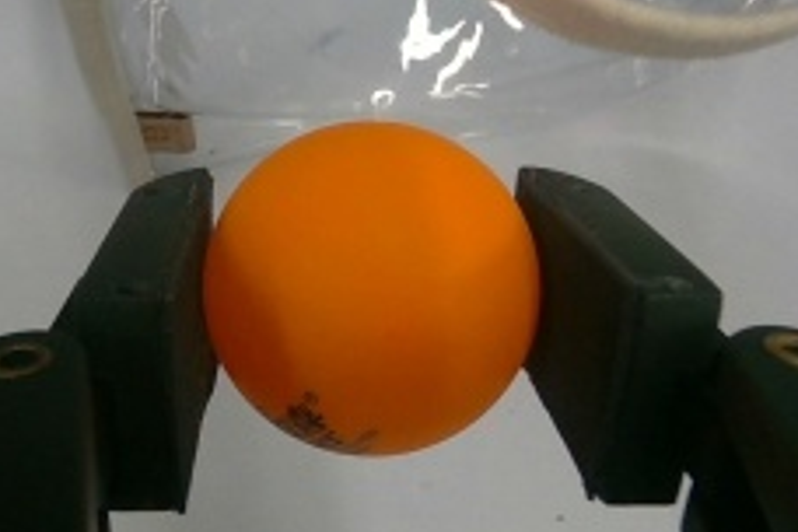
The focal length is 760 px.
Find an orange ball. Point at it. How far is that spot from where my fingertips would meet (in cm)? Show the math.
Where the fingertips would meet: pixel (370, 292), depth ≈ 11.2 cm
Orange ball: pixel (369, 267), depth ≈ 8.7 cm
Ahead = object depth − fingertip depth = 8.7 − 11.2 = -2.5 cm
Right of the fingertips ≈ -0.2 cm
Down from the fingertips ≈ -0.4 cm
Distance = √(ahead² + right² + down²) = √((-2.5)² + (-0.2)² + (-0.4)²) = 2.5 cm
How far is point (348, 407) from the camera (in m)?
0.089
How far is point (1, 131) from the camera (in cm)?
30.3
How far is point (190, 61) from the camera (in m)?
0.302
